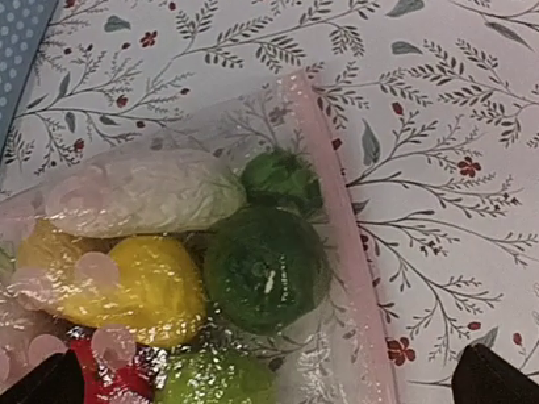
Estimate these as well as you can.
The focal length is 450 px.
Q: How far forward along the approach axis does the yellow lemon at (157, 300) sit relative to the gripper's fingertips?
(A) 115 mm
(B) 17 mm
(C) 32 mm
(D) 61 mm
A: (A)
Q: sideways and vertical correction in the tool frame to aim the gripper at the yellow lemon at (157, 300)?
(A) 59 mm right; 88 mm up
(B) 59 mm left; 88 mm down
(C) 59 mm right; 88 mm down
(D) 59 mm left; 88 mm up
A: (B)
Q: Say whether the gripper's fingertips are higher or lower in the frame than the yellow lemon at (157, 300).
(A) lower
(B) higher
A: (A)
